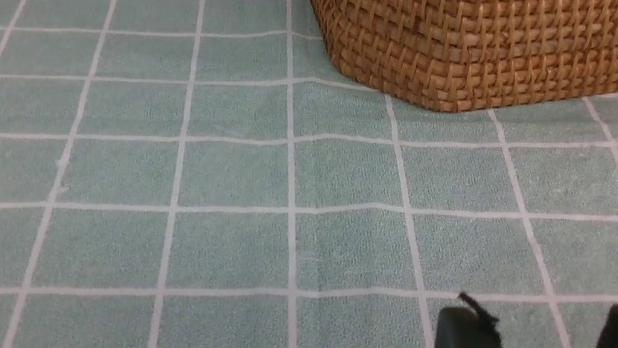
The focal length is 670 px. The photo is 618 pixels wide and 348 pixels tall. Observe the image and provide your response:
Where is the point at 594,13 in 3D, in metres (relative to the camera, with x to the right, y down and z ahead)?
(0.123, -0.069, 0.298)

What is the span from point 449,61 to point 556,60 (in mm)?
52

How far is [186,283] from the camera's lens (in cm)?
24.4

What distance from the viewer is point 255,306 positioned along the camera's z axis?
0.24 metres

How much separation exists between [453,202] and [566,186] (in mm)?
51

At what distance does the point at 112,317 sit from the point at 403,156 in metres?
0.14

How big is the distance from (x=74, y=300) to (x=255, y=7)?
0.21 metres

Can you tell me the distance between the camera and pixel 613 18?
303mm

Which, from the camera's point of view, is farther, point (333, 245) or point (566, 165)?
point (566, 165)

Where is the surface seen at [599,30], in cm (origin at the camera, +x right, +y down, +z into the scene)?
(12.8, -6.3, 30.6)

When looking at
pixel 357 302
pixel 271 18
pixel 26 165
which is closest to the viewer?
pixel 357 302

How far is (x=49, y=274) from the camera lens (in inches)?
9.58

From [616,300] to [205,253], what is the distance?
0.498ft

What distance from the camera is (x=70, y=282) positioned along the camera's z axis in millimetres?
241

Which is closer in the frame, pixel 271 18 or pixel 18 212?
pixel 18 212

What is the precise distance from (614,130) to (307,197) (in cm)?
15.1

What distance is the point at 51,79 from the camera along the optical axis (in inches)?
12.76

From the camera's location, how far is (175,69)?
33.5 cm

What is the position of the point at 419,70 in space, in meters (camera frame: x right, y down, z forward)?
(0.050, -0.047, 0.306)

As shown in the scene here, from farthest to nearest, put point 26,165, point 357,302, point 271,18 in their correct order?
point 271,18 > point 26,165 > point 357,302

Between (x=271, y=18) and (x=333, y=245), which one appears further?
(x=271, y=18)

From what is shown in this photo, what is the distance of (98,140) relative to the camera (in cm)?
29.5

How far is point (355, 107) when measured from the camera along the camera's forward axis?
1.053 ft
